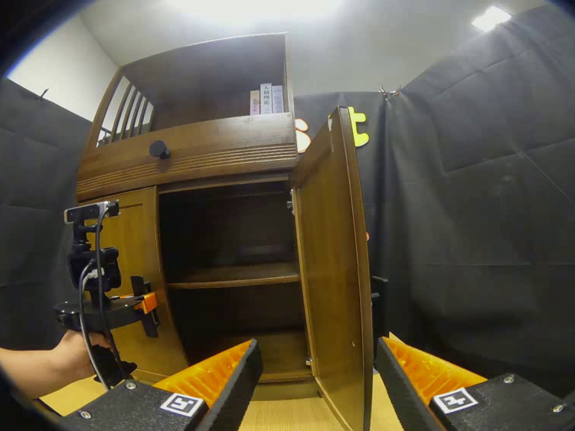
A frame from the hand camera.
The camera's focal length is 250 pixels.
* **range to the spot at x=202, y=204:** 83.3 centimeters.
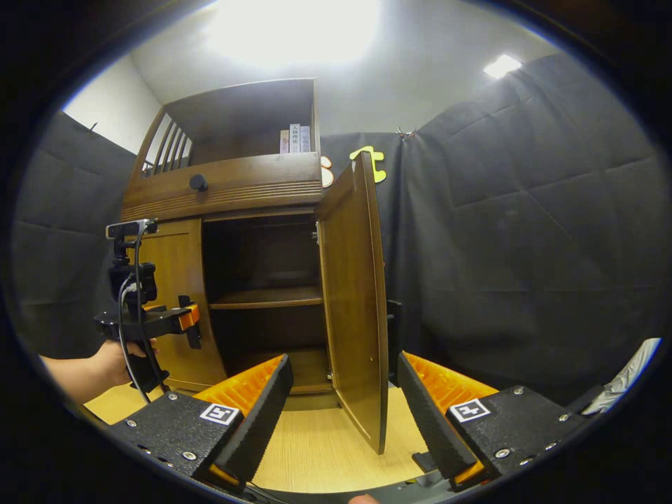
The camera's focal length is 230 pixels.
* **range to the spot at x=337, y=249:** 34.8 centimeters.
